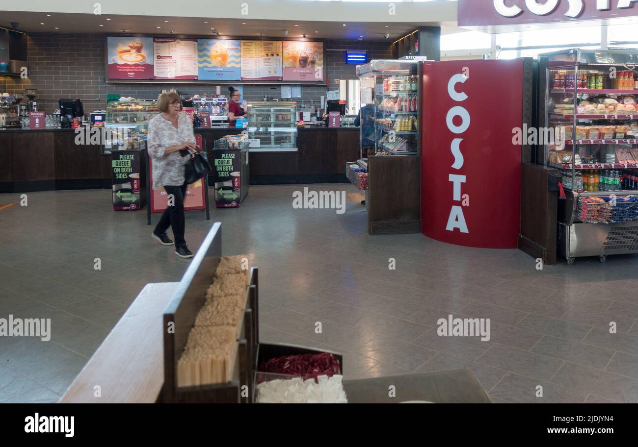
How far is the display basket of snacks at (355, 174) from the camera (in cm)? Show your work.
Endpoints: (357, 161), (357, 189)
Actual size ≈ 38.4 cm
Size in pixels = 189 - 161 = 28 px
Focal length ≈ 610 px
Distance from the camera = focal length * actual size / size in pixels = 610 * 38.4 / 28 = 836.6 cm
